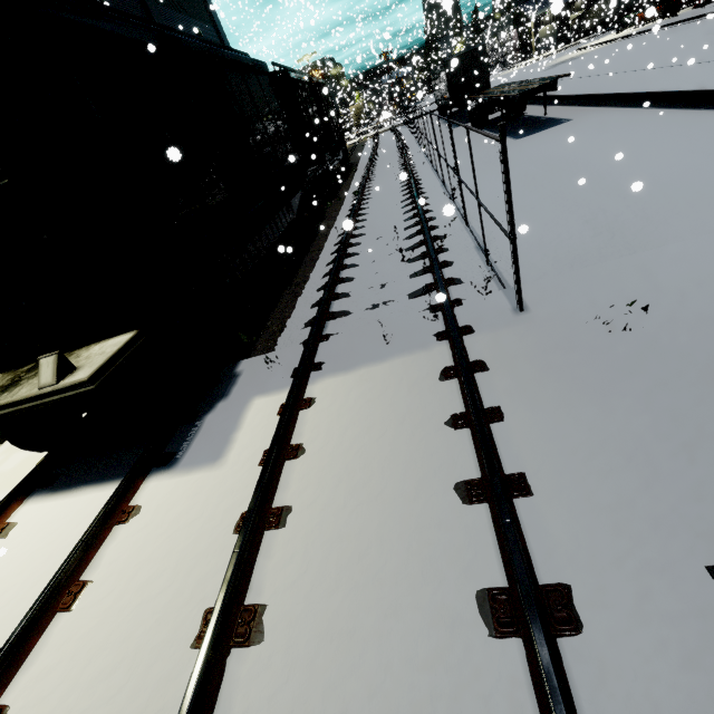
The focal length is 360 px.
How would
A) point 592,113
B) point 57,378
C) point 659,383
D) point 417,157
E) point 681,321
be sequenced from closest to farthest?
point 659,383 < point 681,321 < point 57,378 < point 592,113 < point 417,157

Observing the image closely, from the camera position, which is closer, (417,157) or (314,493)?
(314,493)

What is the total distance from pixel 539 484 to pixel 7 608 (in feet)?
16.6

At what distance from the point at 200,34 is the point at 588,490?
2577 cm

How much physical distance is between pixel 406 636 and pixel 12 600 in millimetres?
3993

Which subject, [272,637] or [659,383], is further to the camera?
[659,383]

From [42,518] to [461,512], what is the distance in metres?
5.08

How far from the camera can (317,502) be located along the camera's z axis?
3.22 metres

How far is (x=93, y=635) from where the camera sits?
2.93 m

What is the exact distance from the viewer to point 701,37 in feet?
61.9

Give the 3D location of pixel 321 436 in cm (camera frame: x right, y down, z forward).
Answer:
(-38, 87, 388)

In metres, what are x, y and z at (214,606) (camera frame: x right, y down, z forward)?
(-1.02, 1.80, 2.57)

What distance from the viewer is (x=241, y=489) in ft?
12.1

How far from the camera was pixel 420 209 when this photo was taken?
916 centimetres

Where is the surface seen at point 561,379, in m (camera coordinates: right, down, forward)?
(1.94, 0.22, 3.39)

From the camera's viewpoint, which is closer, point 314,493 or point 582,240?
point 314,493

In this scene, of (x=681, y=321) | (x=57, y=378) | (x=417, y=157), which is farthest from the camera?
(x=417, y=157)

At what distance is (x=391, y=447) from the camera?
343 centimetres

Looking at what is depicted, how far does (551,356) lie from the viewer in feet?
12.0

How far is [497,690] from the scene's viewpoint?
1876 mm

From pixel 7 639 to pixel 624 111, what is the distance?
63.7 feet

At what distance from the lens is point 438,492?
9.48ft

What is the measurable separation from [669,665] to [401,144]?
27494mm
